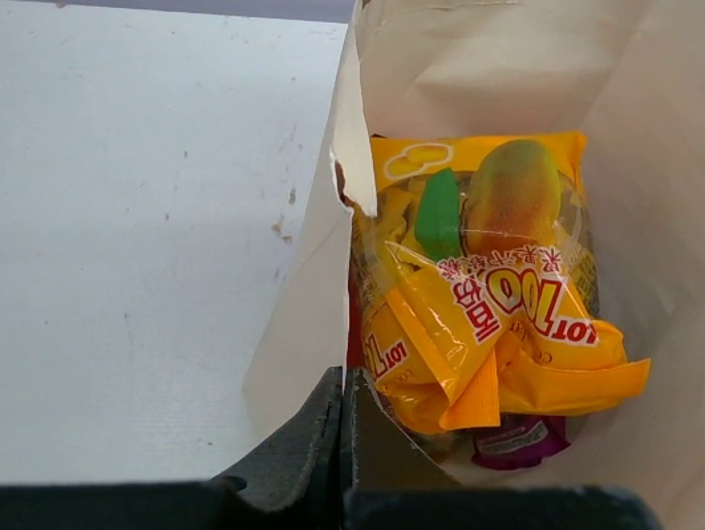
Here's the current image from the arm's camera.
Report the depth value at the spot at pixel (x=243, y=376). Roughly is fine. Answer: 41 cm
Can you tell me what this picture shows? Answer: It shows a view down into an open paper bag holding shiny snack packets, with dark gripper fingers at the bottom edge.
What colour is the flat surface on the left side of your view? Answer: The flat surface on the left is white, with some small marks on it.
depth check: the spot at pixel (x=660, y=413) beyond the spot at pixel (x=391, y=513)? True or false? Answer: true
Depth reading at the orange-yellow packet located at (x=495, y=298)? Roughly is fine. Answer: 22 cm
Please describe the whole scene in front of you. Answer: An open, pale brown paper bag with a torn edge sits beside a scuffed white surface. Inside it are bright packets, the most visible having a mango picture and red lettering that appears upside down. My dark gripper reaches in from the bottom of the view.
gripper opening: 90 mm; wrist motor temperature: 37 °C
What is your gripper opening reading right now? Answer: My gripper opening reads 90 mm.
